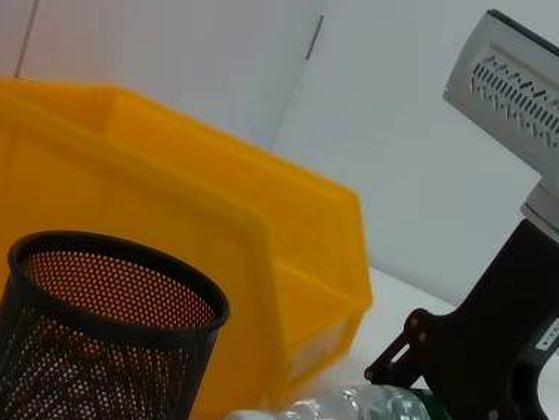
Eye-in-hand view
- Along the viewing direction, how far away is the point at 398,271?
- approx. 867 millimeters
- how far is the point at 413,352 from the point at 398,271 in real life
- approx. 419 millimeters
- When you look at this photo, can you tell me which of the two, the point at 413,352 or the point at 336,114, is positioned farther away from the camera that took it?
- the point at 336,114
- Distance of the point at 33,135 from the lens?
- approx. 476 millimeters
- Tell me the distance from the viewpoint to the point at 135,351.
- approx. 307 millimeters
- What distance separates the point at 331,120 from the camera?
- approx. 880 millimeters
- How much distance separates the camera from the point at 228,96?
- approx. 774 millimeters
